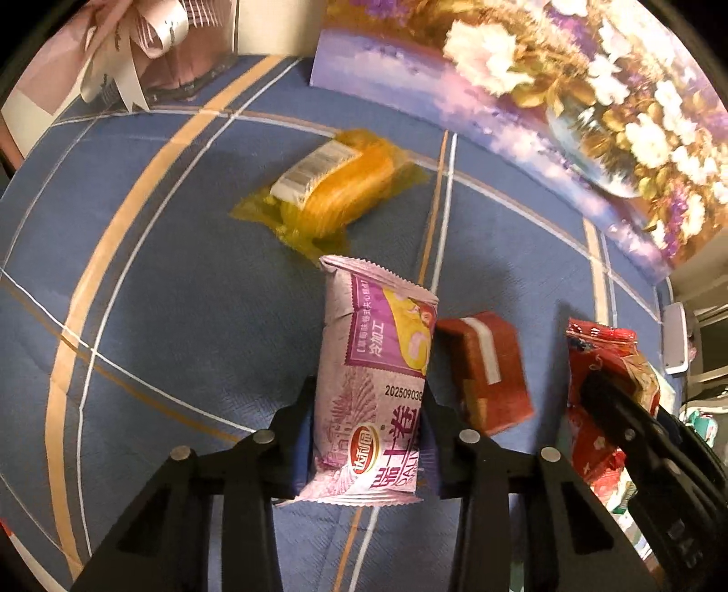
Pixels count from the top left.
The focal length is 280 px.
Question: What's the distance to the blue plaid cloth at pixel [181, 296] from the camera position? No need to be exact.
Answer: It's roughly 14 centimetres from the lens.

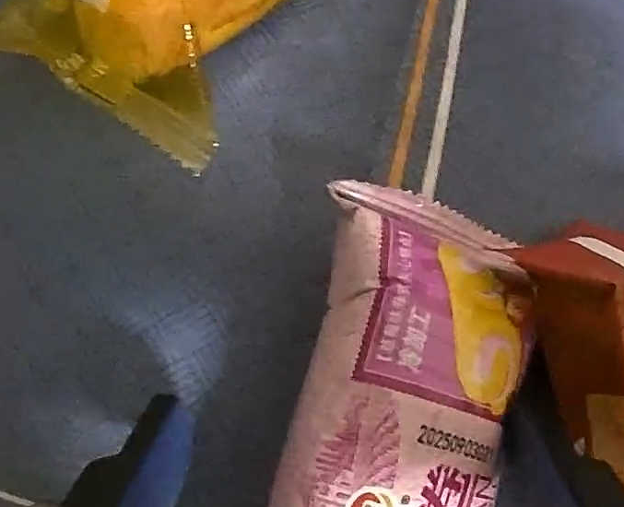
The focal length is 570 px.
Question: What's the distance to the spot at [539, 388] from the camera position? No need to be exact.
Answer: It's roughly 12 centimetres from the lens.

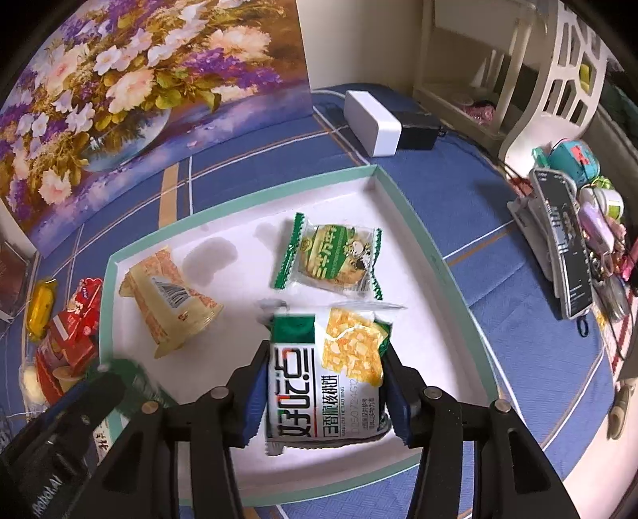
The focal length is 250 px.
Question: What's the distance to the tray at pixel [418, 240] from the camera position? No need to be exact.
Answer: It's roughly 19 centimetres from the lens.

